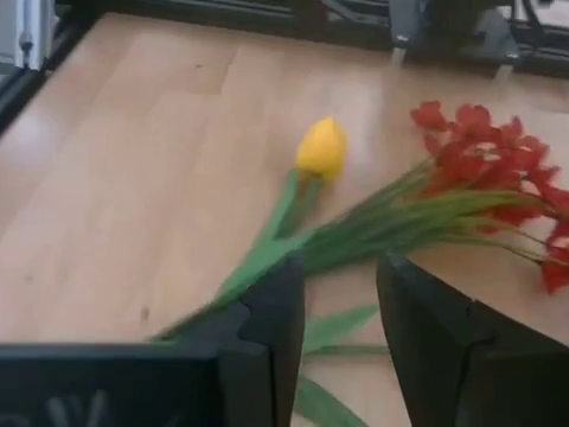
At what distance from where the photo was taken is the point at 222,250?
0.236 meters

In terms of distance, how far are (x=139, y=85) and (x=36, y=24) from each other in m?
0.098

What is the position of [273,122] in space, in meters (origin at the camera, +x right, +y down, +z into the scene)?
(-0.009, -0.071, 0.306)

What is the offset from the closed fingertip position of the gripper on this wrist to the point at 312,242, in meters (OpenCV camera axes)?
(0.001, -0.001, 0.118)

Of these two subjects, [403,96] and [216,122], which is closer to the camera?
[216,122]

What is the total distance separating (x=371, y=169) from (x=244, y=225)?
0.105 meters

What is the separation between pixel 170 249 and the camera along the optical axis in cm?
23.4

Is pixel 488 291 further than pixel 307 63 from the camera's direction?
No

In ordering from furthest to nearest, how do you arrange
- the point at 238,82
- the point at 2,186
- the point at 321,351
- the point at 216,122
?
the point at 238,82 > the point at 216,122 > the point at 2,186 > the point at 321,351

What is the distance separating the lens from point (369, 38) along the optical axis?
0.372 meters

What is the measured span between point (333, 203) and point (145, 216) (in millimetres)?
122

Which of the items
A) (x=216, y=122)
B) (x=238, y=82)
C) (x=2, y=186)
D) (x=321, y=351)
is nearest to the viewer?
(x=321, y=351)

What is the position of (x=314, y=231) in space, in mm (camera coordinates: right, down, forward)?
(19, 11, 235)

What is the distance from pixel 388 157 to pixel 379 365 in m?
0.156

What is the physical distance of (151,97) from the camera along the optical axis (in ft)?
1.032

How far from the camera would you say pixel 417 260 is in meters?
0.241

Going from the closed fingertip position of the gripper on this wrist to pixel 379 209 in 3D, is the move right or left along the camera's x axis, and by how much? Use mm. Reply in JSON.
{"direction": "right", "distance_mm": 42}

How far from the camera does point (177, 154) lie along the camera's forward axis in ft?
0.917

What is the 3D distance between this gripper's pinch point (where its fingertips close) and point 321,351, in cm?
11.0

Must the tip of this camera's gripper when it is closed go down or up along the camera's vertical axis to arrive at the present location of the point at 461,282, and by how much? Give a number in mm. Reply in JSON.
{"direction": "down", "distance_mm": 25}

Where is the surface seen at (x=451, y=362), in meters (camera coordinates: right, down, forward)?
(0.030, 0.027, 0.069)

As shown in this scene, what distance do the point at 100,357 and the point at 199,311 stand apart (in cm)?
18.3

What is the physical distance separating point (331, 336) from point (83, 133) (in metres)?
0.225

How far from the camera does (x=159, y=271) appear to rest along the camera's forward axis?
0.226 m

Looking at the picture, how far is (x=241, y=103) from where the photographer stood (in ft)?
1.040

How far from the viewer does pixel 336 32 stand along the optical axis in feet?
1.222

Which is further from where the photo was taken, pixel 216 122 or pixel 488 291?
pixel 216 122
